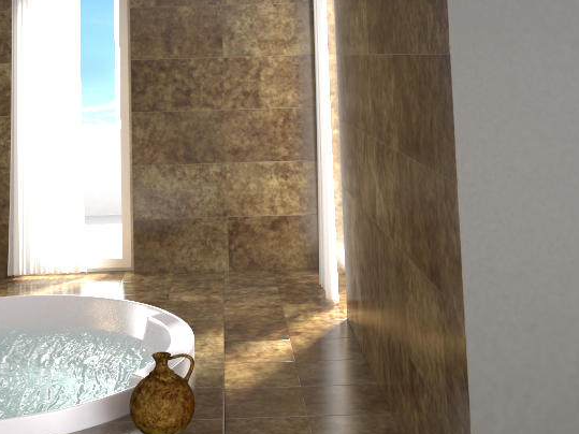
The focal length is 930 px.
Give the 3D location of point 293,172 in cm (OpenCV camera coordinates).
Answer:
(3, -30, 649)

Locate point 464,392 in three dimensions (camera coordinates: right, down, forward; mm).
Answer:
(472, 453, 2806)

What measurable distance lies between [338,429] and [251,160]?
278 centimetres

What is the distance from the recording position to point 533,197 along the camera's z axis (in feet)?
8.81

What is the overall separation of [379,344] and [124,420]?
117 centimetres

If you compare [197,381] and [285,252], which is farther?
[285,252]

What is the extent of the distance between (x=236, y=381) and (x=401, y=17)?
1958 millimetres

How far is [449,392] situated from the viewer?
3.00m

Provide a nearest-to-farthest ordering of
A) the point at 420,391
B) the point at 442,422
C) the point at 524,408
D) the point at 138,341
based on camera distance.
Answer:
the point at 524,408
the point at 442,422
the point at 420,391
the point at 138,341

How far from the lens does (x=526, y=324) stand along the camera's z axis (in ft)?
8.99

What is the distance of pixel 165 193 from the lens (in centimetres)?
645

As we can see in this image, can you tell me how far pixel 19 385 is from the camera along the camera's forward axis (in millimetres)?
4223

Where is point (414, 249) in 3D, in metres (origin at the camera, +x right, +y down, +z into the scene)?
(0.42, 0.10, 3.36)

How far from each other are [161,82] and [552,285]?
160 inches

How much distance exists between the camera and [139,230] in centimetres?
648

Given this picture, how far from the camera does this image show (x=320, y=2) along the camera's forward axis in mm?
5447

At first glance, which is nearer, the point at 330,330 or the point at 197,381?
the point at 197,381

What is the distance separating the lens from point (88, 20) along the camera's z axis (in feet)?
70.7

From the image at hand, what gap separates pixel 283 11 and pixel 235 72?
0.53 m

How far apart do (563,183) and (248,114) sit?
3.90 meters

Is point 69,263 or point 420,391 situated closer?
point 420,391

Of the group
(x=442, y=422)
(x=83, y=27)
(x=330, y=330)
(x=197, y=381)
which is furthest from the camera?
(x=83, y=27)

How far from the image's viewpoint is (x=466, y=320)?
273cm
